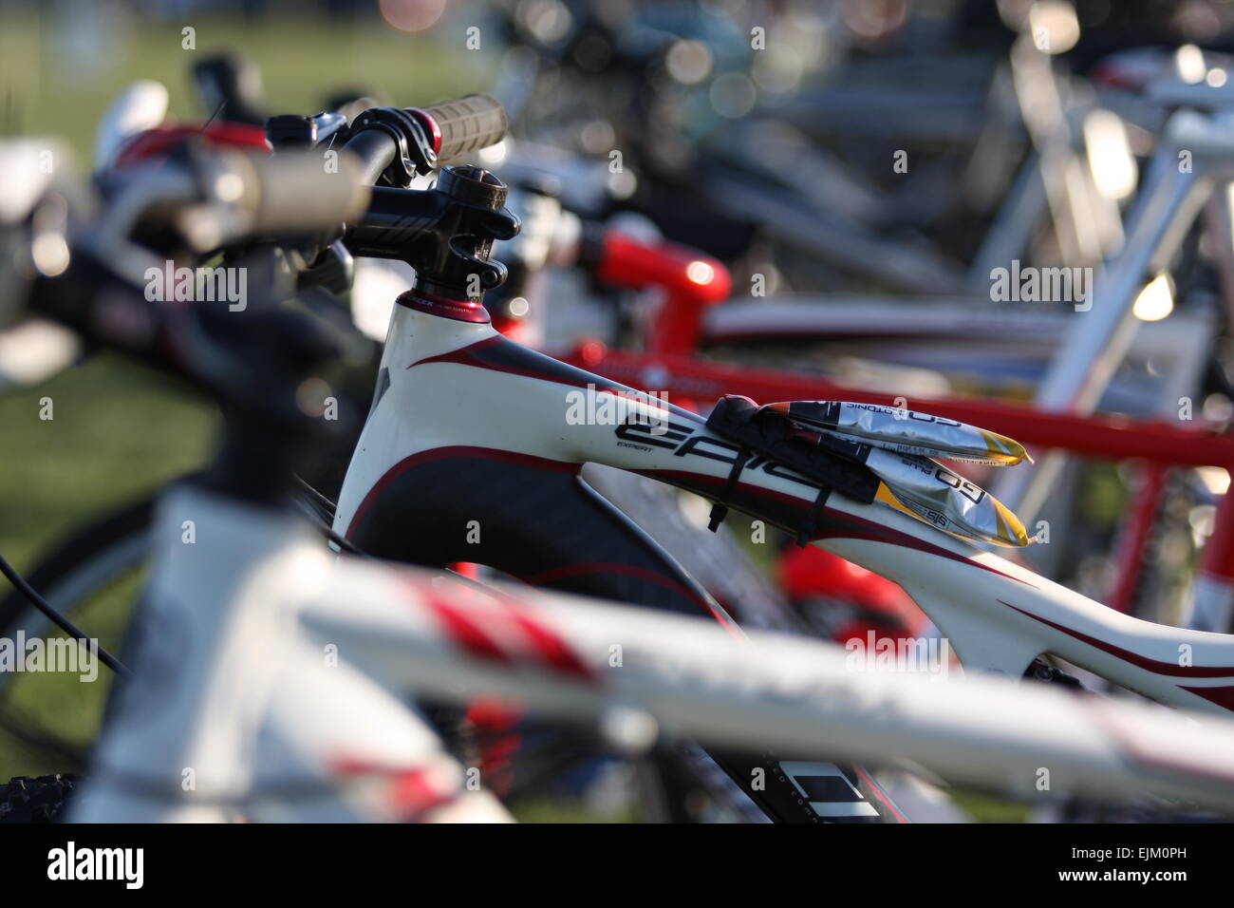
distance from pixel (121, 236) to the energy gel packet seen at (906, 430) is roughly 18 inches
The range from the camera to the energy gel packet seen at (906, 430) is 40 inches.
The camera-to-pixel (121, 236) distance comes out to 29 inches.
